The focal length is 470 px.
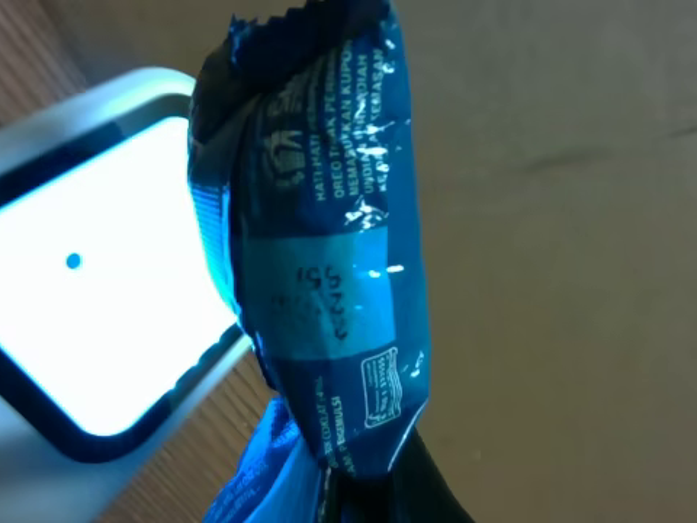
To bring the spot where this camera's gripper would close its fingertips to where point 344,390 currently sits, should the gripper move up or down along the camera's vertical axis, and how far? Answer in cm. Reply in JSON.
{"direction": "up", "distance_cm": 1.6}

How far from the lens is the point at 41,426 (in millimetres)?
104

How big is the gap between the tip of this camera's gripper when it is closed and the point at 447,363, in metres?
0.187

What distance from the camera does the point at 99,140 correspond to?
0.113 meters

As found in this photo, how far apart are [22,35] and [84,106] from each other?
10.7cm

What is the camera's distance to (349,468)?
0.068m

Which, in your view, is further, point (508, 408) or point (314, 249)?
point (508, 408)

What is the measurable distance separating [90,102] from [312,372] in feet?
0.299

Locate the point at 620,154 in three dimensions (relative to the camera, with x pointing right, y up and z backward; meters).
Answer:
(0.111, 0.043, -0.187)

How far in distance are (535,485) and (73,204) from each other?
0.326 meters

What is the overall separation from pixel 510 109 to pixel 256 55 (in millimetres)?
145

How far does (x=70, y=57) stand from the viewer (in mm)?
200

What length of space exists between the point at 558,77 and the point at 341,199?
0.505 ft

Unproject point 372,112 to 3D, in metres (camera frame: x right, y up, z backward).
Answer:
(0.003, 0.020, -0.063)

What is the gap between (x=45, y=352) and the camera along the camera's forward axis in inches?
4.13

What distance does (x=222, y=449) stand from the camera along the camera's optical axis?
0.243 meters

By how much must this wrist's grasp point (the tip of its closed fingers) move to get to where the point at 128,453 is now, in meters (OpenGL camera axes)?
(-0.058, -0.014, -0.025)

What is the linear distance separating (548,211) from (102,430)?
0.186 m

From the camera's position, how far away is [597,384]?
0.256m

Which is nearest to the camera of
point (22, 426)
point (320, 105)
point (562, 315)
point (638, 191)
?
point (320, 105)

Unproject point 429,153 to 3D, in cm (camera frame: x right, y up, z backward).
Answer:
(3.6, 4.7, -20.5)

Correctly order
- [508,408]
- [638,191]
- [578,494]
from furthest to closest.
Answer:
[578,494]
[508,408]
[638,191]

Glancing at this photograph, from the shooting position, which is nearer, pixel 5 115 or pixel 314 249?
pixel 314 249

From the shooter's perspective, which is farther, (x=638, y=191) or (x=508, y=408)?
(x=508, y=408)

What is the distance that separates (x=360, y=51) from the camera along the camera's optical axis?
6.2cm

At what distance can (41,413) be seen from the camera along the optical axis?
4.10 inches

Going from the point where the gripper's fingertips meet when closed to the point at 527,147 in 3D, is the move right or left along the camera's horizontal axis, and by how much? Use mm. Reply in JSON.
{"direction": "right", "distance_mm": 73}
